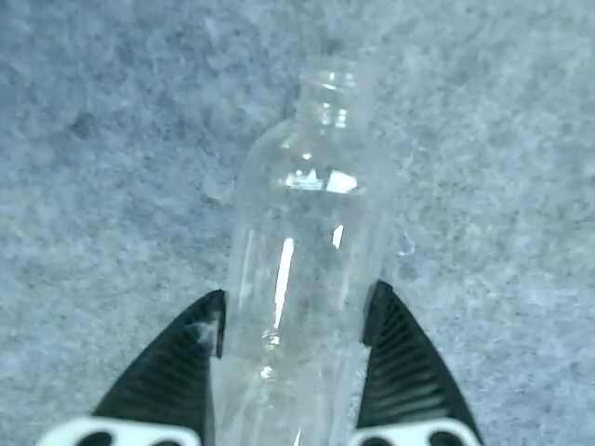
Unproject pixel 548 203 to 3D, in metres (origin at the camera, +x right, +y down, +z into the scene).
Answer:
(0.073, -0.006, 0.129)

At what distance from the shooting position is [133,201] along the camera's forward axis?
13.0 centimetres

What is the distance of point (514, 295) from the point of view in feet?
0.467

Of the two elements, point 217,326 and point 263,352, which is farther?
point 263,352

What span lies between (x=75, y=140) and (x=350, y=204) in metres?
0.082

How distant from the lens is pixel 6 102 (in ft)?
0.390

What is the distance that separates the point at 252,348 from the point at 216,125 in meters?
0.073

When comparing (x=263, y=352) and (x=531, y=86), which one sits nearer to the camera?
(x=531, y=86)

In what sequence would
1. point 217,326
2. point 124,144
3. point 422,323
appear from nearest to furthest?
point 217,326, point 124,144, point 422,323

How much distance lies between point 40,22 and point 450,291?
0.476 feet

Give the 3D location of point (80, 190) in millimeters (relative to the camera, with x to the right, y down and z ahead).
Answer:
(-70, -10, 129)

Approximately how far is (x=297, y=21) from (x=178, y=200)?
62 millimetres

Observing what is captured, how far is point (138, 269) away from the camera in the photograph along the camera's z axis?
5.49 inches

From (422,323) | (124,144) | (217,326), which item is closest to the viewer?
(217,326)

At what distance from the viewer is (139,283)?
0.142m

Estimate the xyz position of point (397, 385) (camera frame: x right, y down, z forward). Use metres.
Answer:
(0.019, 0.034, 0.089)

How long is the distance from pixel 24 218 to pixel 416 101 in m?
0.126

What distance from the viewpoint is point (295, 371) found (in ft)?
0.466

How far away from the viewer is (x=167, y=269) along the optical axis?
0.457 feet

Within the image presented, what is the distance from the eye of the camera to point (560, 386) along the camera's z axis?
0.519ft

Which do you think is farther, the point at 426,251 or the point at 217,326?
the point at 426,251

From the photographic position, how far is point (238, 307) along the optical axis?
13.5 centimetres

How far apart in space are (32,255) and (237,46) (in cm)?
9.5
